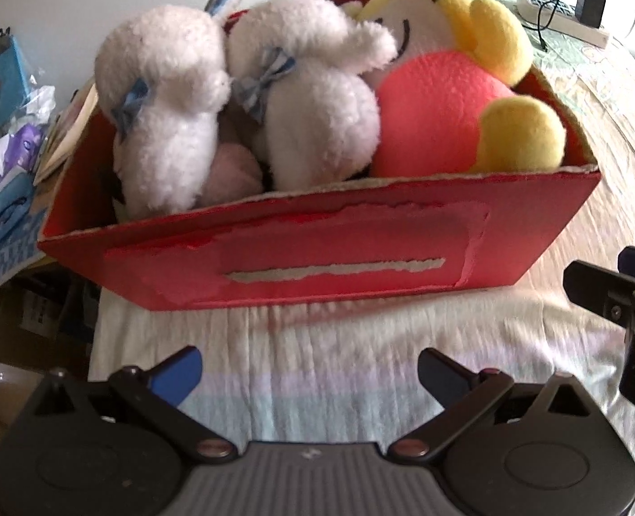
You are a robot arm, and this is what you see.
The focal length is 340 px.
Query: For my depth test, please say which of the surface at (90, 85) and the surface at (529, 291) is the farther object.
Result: the surface at (90, 85)
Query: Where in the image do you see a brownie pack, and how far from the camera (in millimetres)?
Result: not found
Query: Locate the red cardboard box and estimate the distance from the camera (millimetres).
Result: (348, 258), 163 mm
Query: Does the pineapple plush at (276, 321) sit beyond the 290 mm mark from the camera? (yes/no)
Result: not in view
